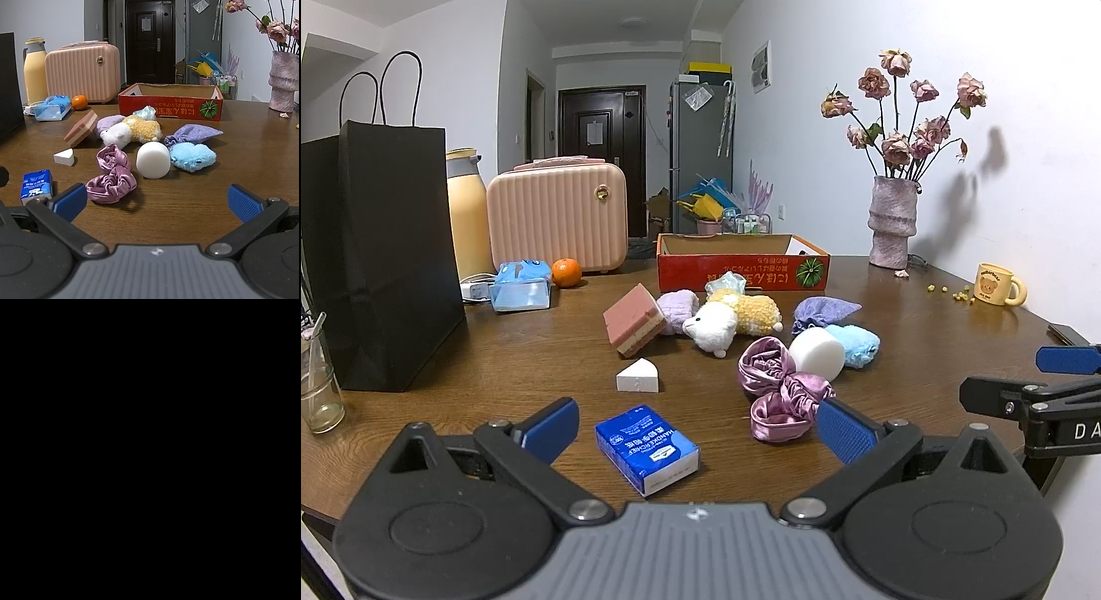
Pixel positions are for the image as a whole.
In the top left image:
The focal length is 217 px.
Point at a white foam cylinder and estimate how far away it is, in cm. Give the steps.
Position in the image: (153, 160)
Endpoints: (153, 141), (153, 179)
Size in the image = 179 - 141 = 38 px
Physical size ≈ 6.6 cm
Depth = focal length · physical size / size in the image = 217 · 6.6 / 38 = 37.7 cm
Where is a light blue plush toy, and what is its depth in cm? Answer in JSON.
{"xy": [194, 157], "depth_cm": 38.7}
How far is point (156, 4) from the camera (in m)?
4.352
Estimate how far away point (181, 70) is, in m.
4.514
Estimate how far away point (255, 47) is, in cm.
159.7
